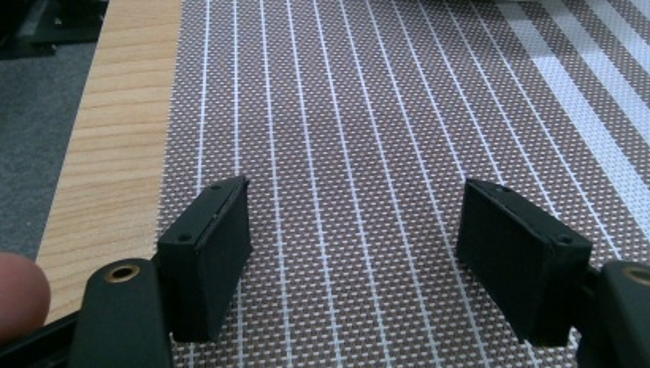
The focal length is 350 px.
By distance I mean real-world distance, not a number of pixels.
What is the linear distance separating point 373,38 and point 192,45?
3.16 inches

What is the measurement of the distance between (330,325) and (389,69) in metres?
0.10

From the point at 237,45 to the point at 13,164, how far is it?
1.09m

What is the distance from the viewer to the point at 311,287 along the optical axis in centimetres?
10.0

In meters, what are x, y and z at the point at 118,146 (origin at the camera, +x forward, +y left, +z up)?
(0.125, 0.075, 0.014)

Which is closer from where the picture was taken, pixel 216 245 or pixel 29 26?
pixel 216 245

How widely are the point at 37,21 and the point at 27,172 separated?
0.65 metres

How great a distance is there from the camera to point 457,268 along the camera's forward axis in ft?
0.34

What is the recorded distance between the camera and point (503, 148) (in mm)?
125

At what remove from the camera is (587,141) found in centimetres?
12.7

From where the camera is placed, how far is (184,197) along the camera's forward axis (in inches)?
4.50

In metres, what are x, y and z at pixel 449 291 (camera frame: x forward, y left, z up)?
(0.099, -0.036, -0.031)

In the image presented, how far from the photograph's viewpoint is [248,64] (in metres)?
0.14

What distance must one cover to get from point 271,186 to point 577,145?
11.3 centimetres

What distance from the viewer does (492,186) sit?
0.280 feet

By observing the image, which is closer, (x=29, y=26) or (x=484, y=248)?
(x=484, y=248)

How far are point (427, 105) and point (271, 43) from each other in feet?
0.24

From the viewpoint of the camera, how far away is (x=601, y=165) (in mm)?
121

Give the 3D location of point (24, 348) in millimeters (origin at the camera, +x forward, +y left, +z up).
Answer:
(56, 49, -27)

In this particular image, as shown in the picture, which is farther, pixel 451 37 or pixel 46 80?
pixel 46 80

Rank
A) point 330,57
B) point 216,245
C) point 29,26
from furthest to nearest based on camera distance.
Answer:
point 29,26 → point 330,57 → point 216,245

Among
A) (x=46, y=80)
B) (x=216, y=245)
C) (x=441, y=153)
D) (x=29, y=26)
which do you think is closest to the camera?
(x=216, y=245)

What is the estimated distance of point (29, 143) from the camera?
3.072ft
